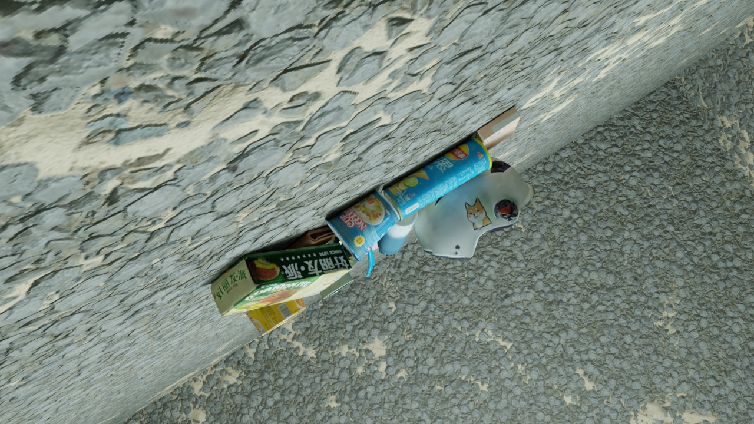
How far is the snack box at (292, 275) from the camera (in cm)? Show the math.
Edge pixels: (211, 291), (352, 257)
True size across the line of sight ≈ 25.9 cm
Size in pixels = √((352 - 211)² + (291 - 257)²) = 145 px
Focal length ≈ 540 px
Distance = focal length · true size / size in pixels = 540 · 25.9 / 145 = 96.5 cm
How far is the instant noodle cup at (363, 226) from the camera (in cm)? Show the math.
Edge pixels: (341, 242), (389, 203)
True size across the line of sight ≈ 11.4 cm
Size in pixels = √((389 - 341)² + (242 - 203)²) = 62 px
Distance = focal length · true size / size in pixels = 540 · 11.4 / 62 = 99.3 cm
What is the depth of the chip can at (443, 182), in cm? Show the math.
Edge pixels: (392, 205), (486, 149)
True size across the line of sight ≈ 21.2 cm
Size in pixels = √((486 - 392)² + (205 - 149)²) = 109 px
Distance = focal length · true size / size in pixels = 540 · 21.2 / 109 = 105.0 cm
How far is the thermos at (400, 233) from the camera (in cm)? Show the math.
Edge pixels: (417, 212), (382, 254)
True size across the line of sight ≈ 11.9 cm
Size in pixels = √((417 - 382)² + (254 - 212)²) = 55 px
Distance = focal length · true size / size in pixels = 540 · 11.9 / 55 = 116.8 cm
